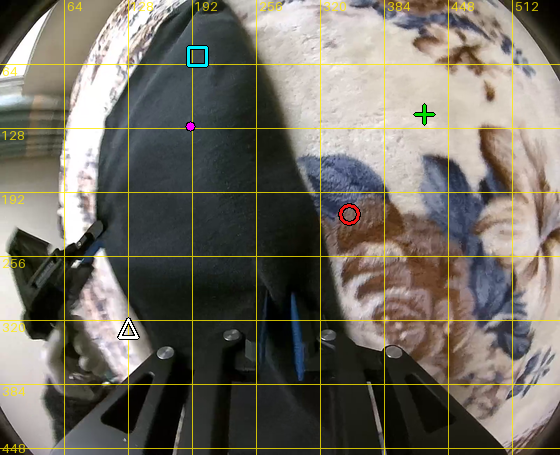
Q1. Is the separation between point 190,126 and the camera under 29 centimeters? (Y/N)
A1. Y.

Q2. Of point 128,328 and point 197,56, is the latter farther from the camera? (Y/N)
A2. N.

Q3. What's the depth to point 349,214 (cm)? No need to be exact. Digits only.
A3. 13

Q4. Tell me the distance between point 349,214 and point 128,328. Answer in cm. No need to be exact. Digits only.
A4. 39

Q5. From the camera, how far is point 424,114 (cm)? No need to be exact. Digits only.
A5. 10

